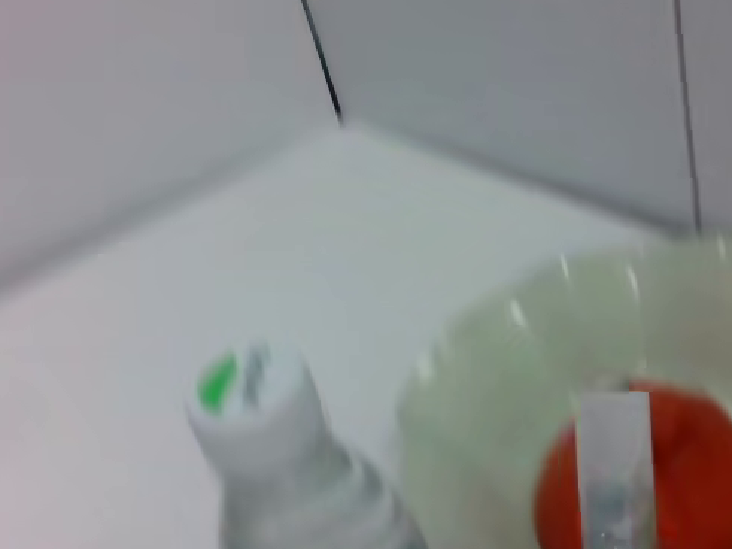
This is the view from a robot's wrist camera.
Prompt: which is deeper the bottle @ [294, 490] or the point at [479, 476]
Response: The point at [479, 476]

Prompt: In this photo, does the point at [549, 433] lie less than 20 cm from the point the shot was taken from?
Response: No

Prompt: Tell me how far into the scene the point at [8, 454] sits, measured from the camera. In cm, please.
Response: 56.1 cm

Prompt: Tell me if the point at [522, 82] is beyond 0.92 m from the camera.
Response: No

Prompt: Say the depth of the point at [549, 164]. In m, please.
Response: 0.633 m

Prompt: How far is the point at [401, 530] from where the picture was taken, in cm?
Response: 25.7 cm

